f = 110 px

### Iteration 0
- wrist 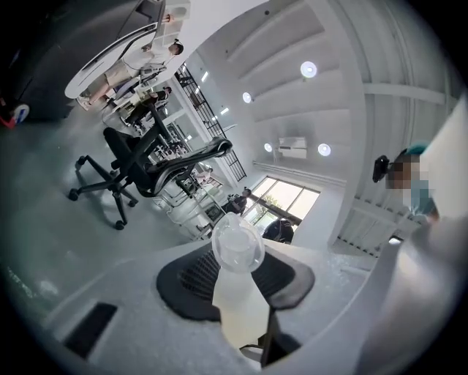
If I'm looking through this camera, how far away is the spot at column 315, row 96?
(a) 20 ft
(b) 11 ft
(b)
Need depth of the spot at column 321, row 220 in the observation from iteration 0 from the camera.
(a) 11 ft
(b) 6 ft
(a)

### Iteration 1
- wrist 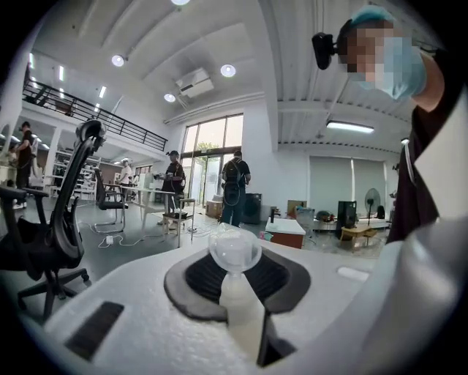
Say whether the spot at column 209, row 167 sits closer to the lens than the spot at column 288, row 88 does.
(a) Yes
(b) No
(b)
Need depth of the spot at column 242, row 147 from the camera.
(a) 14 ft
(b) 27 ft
(a)
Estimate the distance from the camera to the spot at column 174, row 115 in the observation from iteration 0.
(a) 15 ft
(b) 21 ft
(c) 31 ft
(a)
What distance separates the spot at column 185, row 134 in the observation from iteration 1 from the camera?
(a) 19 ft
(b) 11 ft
(a)
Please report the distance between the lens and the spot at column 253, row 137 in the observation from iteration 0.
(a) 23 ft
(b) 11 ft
(a)
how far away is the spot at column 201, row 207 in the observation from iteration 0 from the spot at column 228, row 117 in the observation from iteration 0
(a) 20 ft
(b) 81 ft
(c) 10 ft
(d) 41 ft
(a)
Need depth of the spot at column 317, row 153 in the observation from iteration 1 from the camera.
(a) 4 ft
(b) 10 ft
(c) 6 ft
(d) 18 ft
(b)
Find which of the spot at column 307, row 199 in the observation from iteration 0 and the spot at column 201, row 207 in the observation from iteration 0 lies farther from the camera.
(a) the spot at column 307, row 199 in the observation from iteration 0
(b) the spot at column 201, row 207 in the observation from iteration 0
(a)
